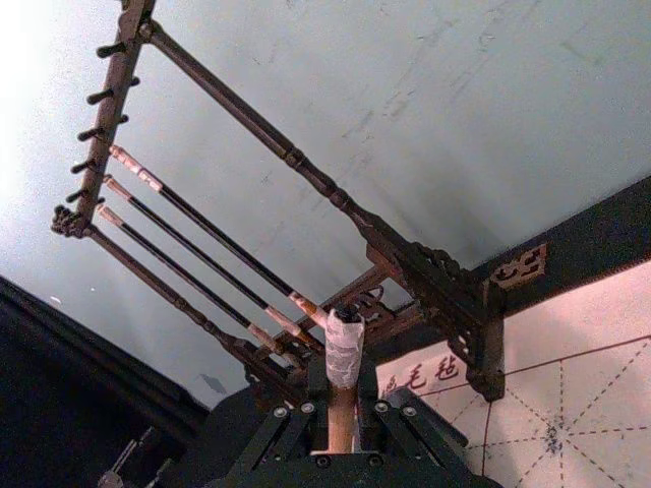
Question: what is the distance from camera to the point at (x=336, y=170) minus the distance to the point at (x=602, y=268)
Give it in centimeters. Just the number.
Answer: 13.5

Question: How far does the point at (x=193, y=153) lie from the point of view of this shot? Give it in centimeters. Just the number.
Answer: 45.7

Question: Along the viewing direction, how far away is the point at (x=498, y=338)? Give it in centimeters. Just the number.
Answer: 29.2

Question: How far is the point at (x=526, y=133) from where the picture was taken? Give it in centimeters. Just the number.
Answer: 30.8

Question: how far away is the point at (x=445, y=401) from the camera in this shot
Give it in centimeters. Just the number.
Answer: 30.3

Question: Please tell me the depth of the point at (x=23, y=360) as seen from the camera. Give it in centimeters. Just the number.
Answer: 86.8

